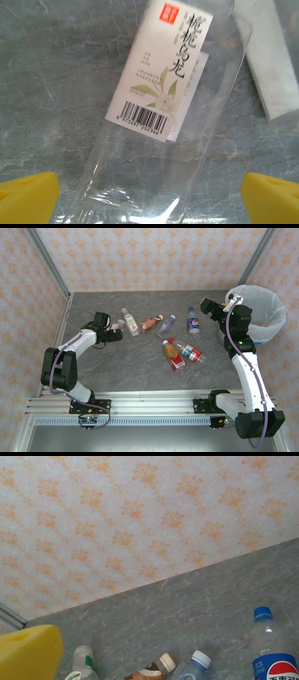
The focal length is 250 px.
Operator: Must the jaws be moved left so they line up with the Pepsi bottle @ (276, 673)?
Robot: no
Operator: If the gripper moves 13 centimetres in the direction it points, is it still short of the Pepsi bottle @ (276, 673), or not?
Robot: yes
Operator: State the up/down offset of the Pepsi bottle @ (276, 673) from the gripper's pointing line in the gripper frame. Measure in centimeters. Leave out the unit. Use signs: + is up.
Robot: -23.6
